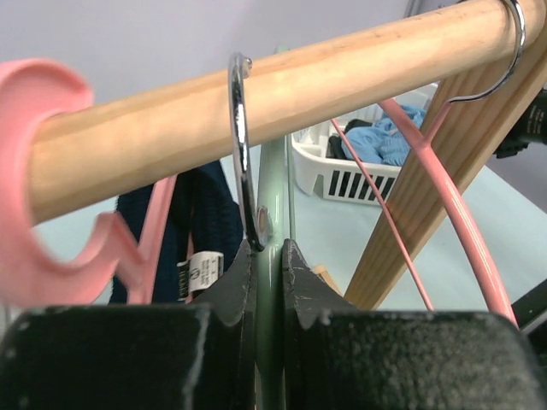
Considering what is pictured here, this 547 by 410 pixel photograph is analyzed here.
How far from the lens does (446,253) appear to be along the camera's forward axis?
713 millimetres

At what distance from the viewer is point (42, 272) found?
0.314 ft

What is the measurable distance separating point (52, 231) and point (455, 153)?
2.648 feet

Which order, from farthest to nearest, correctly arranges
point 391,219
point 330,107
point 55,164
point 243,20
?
point 243,20, point 391,219, point 330,107, point 55,164

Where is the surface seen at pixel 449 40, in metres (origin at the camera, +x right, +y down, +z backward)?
(0.068, -0.066, -0.130)

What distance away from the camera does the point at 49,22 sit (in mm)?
529

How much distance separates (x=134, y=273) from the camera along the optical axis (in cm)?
16.3

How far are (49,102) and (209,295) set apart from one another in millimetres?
78

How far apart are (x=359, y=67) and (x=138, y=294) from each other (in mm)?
147

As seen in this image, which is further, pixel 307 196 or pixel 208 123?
pixel 307 196

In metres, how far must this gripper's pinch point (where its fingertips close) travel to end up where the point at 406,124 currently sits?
0.124

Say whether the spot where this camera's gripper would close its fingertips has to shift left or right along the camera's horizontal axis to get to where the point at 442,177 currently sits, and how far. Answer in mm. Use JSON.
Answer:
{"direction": "right", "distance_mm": 98}

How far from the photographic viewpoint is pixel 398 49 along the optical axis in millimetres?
123

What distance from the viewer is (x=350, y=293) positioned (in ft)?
1.565

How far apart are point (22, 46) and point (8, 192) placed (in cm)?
62.1

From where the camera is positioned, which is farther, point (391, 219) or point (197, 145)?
point (391, 219)

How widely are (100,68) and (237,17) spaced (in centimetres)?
28.7

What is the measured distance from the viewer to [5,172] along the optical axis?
3.31 inches

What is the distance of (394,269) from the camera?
0.343 m

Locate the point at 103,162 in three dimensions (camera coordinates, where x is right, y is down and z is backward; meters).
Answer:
(-0.050, -0.013, -0.096)

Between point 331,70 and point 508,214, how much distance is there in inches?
33.19

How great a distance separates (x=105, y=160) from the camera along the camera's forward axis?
96 millimetres

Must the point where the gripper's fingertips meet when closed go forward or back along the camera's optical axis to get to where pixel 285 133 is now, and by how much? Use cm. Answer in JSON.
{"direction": "back", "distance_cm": 3.0}

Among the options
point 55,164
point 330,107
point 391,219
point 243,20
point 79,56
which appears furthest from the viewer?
point 243,20

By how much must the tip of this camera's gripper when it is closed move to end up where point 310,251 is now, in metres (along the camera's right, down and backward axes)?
(0.075, 0.076, -0.563)

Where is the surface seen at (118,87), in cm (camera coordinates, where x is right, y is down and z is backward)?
(-31.4, -23.9, -65.8)

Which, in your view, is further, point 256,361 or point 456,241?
point 456,241
